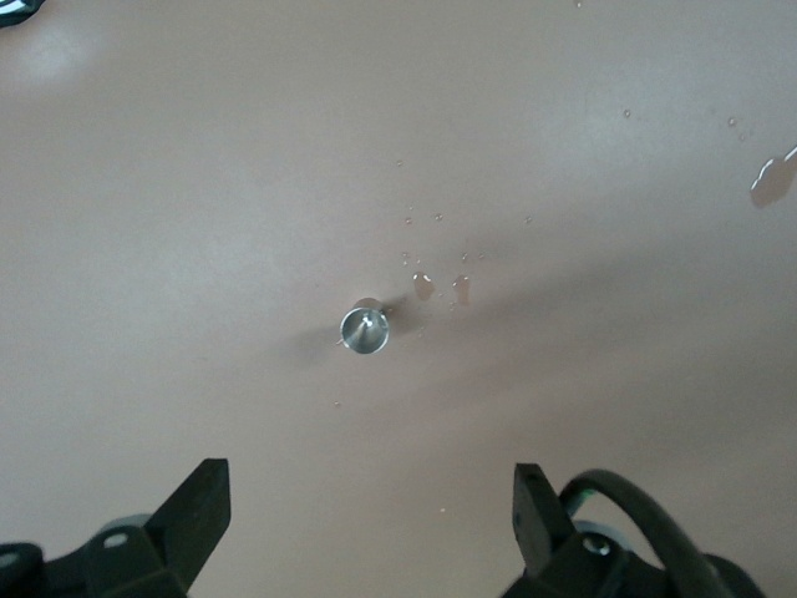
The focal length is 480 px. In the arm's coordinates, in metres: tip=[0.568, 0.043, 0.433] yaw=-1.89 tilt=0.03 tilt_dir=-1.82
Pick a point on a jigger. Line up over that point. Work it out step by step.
Jigger: at (364, 329)
Where the gripper would land: (381, 337)
Gap right in the picture: about -0.018 m
Gap up in the picture: about 0.008 m
Picture right, in the arm's axes = (cos(yaw), sin(yaw)) = (cos(-1.89), sin(-1.89)) = (-0.314, -0.949)
Picture up, in the arm's axes = (-sin(yaw), cos(yaw)) = (0.949, -0.314)
Move = gap right * picture right + gap up * picture up = -0.018 * (-0.314, -0.949) + 0.008 * (0.949, -0.314) = (0.013, 0.015) m
Target = tip + move = (0.568, 0.043) + (0.013, 0.015) = (0.581, 0.058) m
Length of the move = sqrt(0.013^2 + 0.015^2) = 0.01985 m
Lined up before moving (within 0.02 m)? 0.01985 < 0.02, so yes
